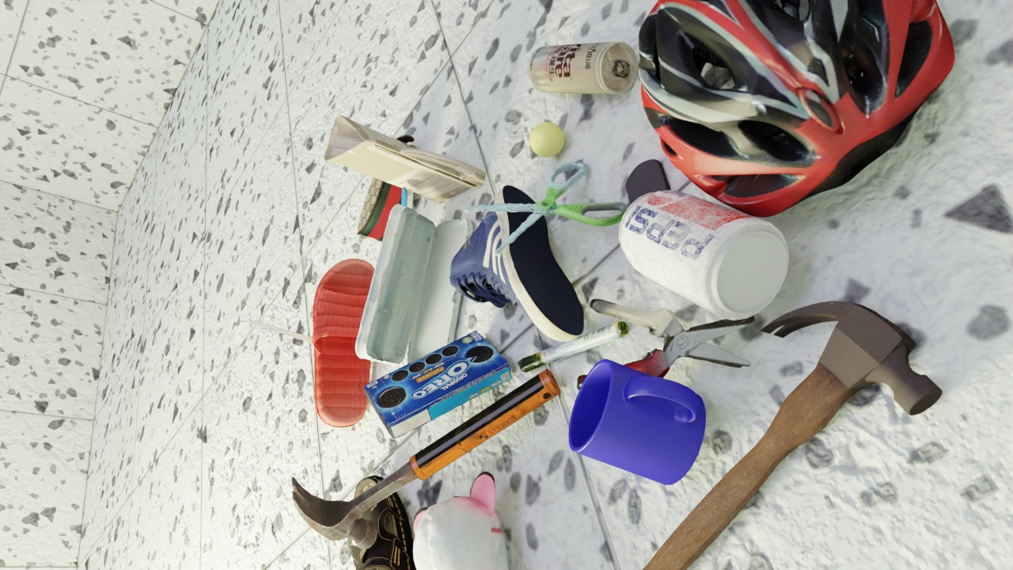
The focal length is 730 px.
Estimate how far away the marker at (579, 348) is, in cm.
74.1
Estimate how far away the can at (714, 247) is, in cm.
58.6
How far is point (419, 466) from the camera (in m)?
0.752
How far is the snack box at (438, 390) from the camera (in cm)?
81.5
